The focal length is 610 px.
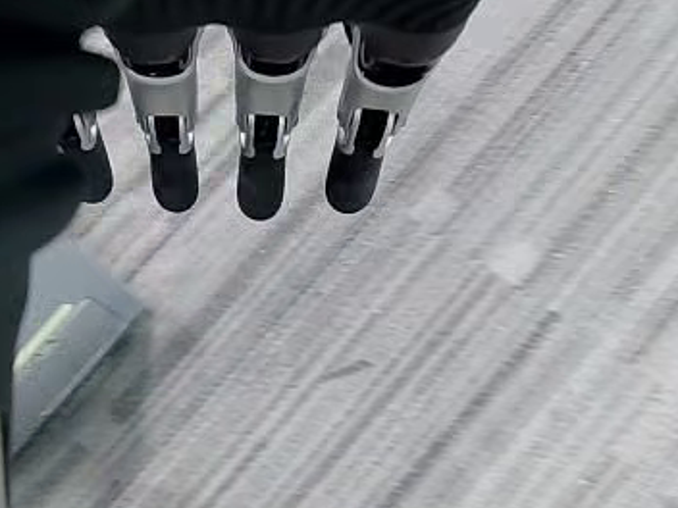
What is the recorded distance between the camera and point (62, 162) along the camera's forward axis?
0.06 m

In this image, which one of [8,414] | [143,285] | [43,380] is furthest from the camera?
[143,285]

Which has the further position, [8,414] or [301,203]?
[301,203]

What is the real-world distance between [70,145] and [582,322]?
61.5cm

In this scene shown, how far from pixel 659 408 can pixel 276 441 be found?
35.9cm

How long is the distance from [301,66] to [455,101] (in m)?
0.65

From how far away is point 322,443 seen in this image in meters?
0.62

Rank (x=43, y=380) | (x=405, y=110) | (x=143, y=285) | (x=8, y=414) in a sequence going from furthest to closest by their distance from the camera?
(x=143, y=285), (x=43, y=380), (x=405, y=110), (x=8, y=414)

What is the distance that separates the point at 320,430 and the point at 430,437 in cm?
10.8

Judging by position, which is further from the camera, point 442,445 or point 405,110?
point 442,445

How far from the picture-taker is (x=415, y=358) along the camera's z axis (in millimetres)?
646

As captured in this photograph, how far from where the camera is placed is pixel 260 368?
2.145ft

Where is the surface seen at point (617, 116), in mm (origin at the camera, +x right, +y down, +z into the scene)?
(287, -141, 734)

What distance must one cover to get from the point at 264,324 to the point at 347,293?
9.8 cm

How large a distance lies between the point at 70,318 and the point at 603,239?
542mm

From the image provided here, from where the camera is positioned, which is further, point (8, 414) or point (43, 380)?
point (43, 380)

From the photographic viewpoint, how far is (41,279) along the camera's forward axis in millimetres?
505

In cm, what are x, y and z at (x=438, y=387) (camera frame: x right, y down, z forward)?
(9.8, 13.6, 63.2)

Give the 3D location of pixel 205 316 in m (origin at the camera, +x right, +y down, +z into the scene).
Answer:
(-0.154, 0.071, 0.685)

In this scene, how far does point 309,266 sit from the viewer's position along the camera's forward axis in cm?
69.7

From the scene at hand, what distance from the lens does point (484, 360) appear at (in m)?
0.64

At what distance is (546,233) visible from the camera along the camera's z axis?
68.8cm

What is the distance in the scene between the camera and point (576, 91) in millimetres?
751
